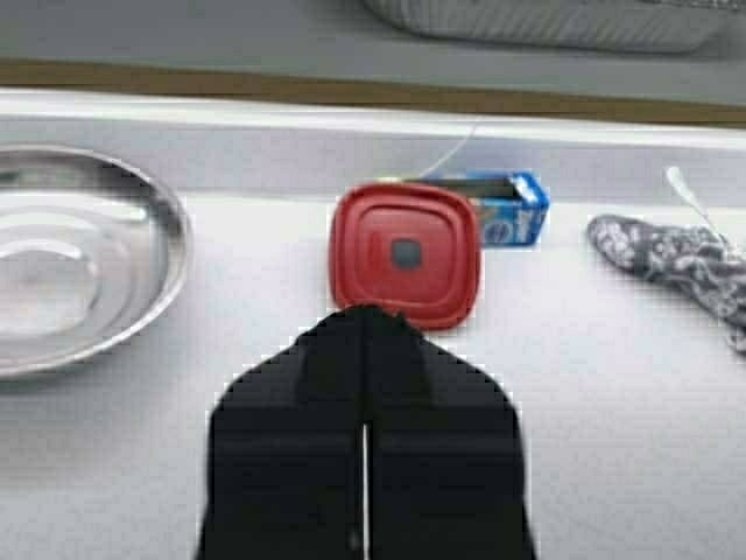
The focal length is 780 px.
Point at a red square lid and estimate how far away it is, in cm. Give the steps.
Position in the image: (405, 256)
Opposite edges: (331, 251), (480, 259)
Apparent size = √((480 − 331)² + (259 − 251)²) = 149 px
Actual size ≈ 13.5 cm
Depth = focal length × actual size / apparent size = 780 × 13.5 / 149 = 70.7 cm
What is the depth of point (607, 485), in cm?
59.9
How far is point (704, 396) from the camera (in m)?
0.685
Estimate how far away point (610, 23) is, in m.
0.423
